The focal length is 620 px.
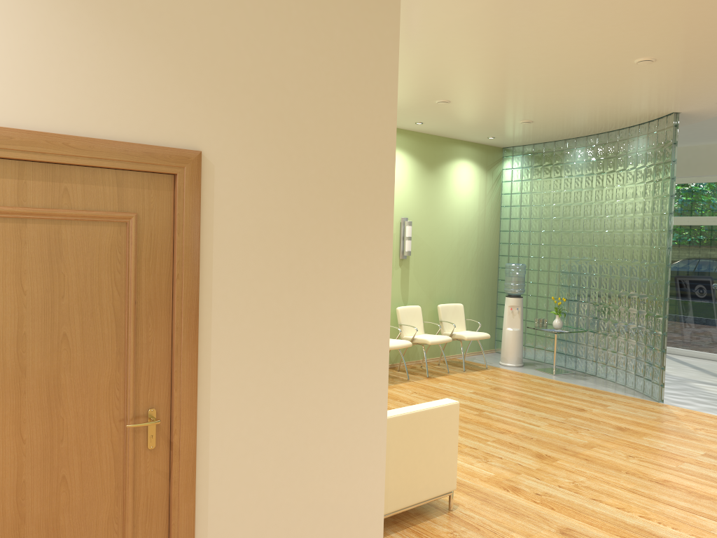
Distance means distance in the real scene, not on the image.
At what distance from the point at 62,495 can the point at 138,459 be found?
277mm

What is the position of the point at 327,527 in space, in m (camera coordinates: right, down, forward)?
(-0.15, 1.22, 2.92)

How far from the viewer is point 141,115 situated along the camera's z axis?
2.26 m

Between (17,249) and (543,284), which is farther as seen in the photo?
(543,284)

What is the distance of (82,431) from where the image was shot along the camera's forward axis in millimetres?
2197

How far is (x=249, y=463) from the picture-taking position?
8.64ft

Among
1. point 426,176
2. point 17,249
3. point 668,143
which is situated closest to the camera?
point 17,249

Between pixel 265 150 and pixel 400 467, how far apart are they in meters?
2.20

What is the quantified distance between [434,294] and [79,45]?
7.53m

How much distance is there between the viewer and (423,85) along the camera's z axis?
6.21m

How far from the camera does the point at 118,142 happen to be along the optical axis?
2.19 m

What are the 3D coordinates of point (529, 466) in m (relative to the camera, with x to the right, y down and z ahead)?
(1.39, 1.60, 5.03)

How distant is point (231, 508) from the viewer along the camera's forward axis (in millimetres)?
2589

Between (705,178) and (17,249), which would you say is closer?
(17,249)

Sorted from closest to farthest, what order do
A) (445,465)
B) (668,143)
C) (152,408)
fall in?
(152,408) < (445,465) < (668,143)

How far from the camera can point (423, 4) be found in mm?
4078

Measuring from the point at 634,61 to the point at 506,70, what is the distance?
1.05 meters

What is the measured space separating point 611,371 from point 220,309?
7104 millimetres

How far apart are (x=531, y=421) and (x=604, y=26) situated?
3.79 meters

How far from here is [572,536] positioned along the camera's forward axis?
3844 millimetres

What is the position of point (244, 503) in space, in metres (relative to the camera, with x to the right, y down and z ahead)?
(-0.48, 0.99, 2.63)

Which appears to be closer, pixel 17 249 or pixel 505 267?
pixel 17 249

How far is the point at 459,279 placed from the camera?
9606mm
